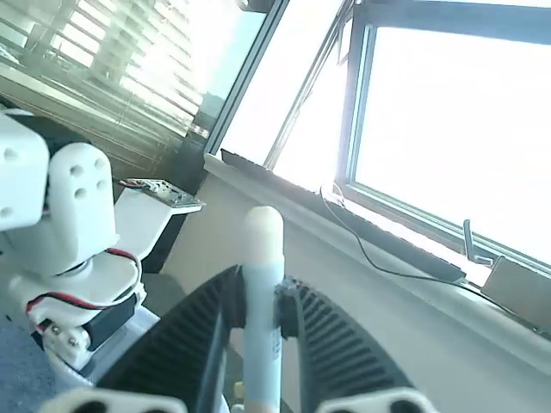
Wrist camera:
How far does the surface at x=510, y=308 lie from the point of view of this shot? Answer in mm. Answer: about 415 millimeters
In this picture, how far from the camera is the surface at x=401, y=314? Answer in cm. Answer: about 48 centimeters
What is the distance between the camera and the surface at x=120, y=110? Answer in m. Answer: about 0.68 meters
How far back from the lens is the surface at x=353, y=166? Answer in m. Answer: about 1.04 meters
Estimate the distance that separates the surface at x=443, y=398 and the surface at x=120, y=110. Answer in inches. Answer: about 26 inches
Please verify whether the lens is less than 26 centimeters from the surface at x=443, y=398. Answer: no
